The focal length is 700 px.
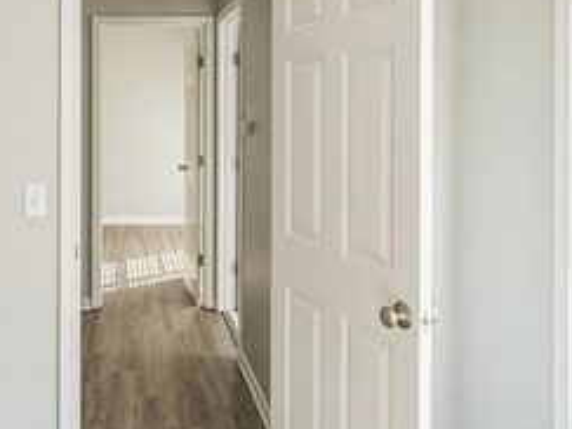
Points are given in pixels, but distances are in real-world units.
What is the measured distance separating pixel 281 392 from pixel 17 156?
1.25 meters

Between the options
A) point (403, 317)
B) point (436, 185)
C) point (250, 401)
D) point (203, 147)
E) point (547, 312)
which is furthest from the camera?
point (203, 147)

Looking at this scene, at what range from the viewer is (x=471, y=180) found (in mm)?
2599

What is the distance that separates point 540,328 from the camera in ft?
7.49

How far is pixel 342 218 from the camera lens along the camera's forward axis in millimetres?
2132

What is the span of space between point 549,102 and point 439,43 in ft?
1.79

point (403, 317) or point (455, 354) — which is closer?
point (403, 317)

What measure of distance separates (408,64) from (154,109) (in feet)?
21.9

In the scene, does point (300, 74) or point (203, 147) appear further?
point (203, 147)

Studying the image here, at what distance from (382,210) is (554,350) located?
676mm

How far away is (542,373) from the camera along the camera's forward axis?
2.28 metres

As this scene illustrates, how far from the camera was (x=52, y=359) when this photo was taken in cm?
249

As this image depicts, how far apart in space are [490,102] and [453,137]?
0.76 ft

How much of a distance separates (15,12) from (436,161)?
1.61 metres

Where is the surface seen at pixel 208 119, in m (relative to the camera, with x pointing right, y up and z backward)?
(-0.56, 0.68, -4.85)

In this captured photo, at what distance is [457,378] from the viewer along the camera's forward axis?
2722 mm

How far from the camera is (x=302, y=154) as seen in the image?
2.31 meters

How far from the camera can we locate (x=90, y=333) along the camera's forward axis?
448 cm

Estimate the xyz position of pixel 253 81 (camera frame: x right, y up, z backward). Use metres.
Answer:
(-0.18, 0.67, -3.49)

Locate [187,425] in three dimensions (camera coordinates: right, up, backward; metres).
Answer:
(-0.47, -0.95, -3.27)

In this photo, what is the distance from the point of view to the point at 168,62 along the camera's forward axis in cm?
808

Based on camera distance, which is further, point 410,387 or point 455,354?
point 455,354

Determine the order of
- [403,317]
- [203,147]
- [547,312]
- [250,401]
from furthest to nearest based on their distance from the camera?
[203,147], [250,401], [547,312], [403,317]
